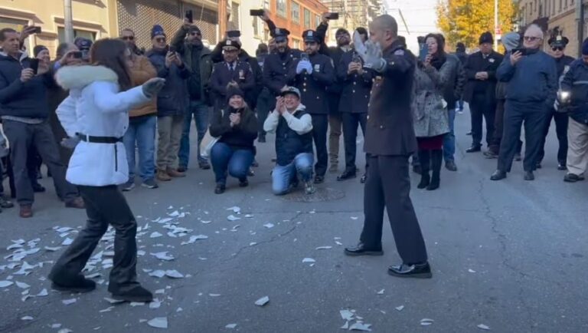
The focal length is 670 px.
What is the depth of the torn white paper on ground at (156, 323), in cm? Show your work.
Edges: (147, 322), (168, 322)
Physical size ≈ 14.1 cm
Apparent size = 168 - 147 = 21 px
Distance = focal length × physical size / apparent size = 670 × 14.1 / 21 = 449.9 cm
